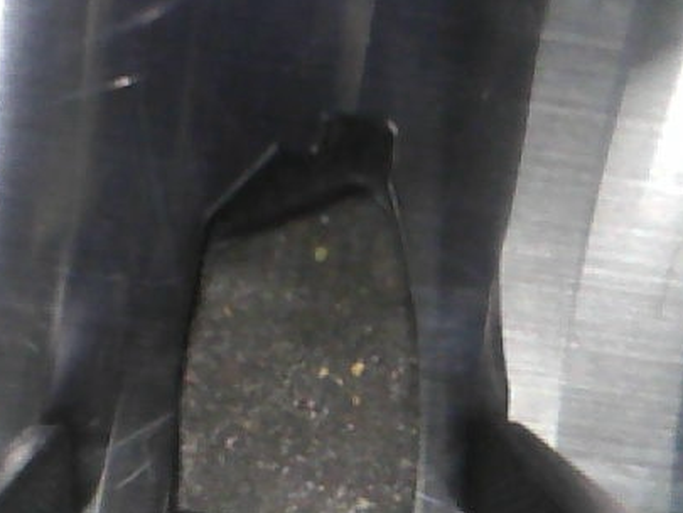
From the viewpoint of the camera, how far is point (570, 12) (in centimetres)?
11.8

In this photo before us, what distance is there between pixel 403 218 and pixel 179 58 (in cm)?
3.8

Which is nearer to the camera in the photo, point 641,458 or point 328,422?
point 328,422

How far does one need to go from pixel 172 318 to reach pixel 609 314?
0.211 feet

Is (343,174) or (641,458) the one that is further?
(641,458)

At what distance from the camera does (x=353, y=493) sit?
0.364ft

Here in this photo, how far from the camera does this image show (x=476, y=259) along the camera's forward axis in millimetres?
121

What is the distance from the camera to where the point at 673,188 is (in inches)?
4.83

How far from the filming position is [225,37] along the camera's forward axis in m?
0.112

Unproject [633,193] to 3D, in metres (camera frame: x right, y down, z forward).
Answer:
(0.041, -0.009, 0.122)

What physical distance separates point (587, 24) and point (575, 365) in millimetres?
49

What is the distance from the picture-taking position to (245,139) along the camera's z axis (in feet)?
0.379

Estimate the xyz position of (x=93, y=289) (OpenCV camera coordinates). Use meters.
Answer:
(-0.036, 0.005, 0.119)

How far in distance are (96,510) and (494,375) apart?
0.213 feet

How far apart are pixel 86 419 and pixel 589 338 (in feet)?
0.250

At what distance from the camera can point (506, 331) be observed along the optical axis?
12.5cm

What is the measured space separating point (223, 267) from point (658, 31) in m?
0.068

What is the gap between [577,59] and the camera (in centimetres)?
12.0

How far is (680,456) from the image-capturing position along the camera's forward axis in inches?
5.21

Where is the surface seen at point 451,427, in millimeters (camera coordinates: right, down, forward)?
(17, 26, 127)
